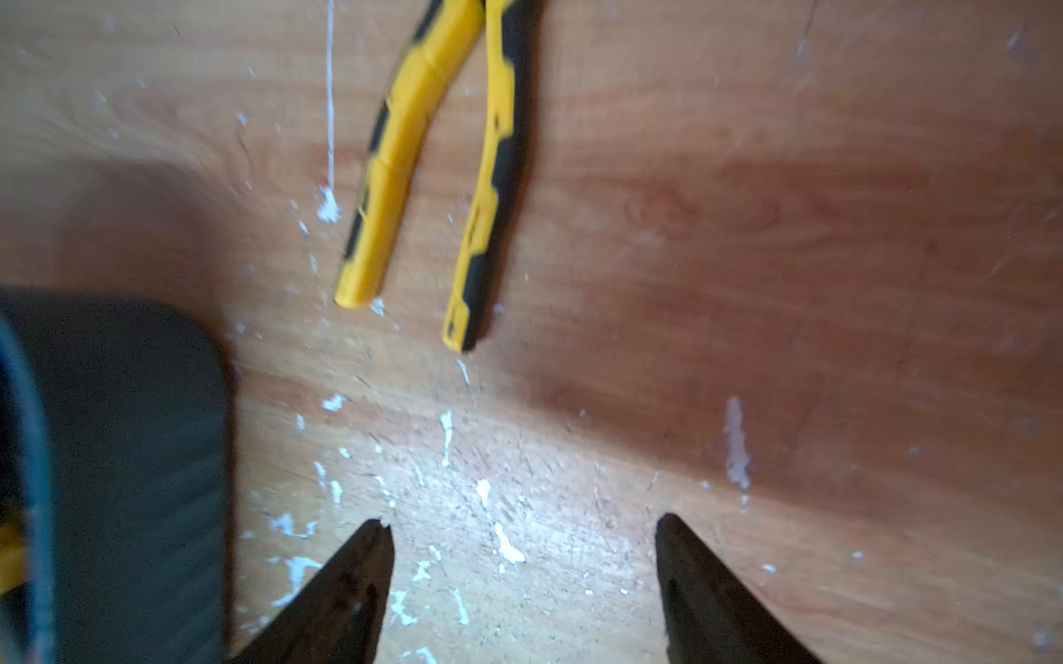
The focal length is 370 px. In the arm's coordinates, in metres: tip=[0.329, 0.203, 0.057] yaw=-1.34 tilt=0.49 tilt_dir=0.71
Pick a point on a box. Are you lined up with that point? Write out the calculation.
Box: pixel (126, 460)
Spot straight below the gripper: (551, 466)
Error right in the picture ≈ -0.137 m
Error up in the picture ≈ 0.006 m
Picture right, in the arm's axes = (cos(yaw), sin(yaw)) = (cos(-1.34), sin(-1.34)) = (0.229, -0.973)
Picture up, in the arm's axes = (-sin(yaw), cos(yaw)) = (0.973, 0.229)
Move = error right × picture right + error up × picture up = -0.137 × (0.229, -0.973) + 0.006 × (0.973, 0.229) = (-0.026, 0.135) m
New position = tip + move = (0.329, 0.203) + (-0.026, 0.135) = (0.303, 0.338) m
Length of the move = √((-0.026)² + 0.135²) = 0.137 m
Lined up (within 0.02 m)? 0.137 ≥ 0.02, so no
